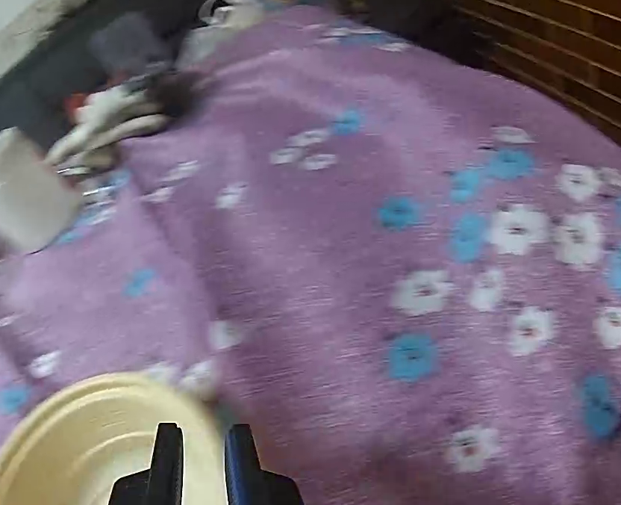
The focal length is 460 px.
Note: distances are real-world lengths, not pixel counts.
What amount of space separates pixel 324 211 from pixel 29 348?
0.234 metres

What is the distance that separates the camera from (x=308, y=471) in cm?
16.9

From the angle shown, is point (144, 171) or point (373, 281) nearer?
point (373, 281)

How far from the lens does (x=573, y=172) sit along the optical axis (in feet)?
0.612

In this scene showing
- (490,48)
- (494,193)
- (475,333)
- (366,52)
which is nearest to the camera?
(475,333)

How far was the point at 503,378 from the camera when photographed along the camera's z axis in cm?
16.7

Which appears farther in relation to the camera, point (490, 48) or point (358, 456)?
point (490, 48)

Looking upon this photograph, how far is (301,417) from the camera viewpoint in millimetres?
187

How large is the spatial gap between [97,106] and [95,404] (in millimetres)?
406

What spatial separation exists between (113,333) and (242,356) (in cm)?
10.5

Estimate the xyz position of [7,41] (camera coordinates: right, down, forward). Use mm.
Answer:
(-961, -774, 1197)

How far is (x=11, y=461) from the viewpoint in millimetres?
165

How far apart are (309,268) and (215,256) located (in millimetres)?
67

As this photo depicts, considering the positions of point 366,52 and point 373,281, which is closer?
point 373,281

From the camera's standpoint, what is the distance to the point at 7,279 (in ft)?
1.236

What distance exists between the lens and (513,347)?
0.173 meters

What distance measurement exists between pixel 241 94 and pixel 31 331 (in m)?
0.283

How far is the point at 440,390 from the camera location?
0.575 feet

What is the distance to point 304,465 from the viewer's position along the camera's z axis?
17.1 cm

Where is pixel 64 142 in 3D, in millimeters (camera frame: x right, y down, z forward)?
(-268, -134, 455)

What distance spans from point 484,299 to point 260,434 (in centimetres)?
11.5

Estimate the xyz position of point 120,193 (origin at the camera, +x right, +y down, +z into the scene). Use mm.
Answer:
(-169, -57, 388)

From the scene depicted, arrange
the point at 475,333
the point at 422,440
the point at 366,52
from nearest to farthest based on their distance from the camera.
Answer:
the point at 422,440 < the point at 475,333 < the point at 366,52
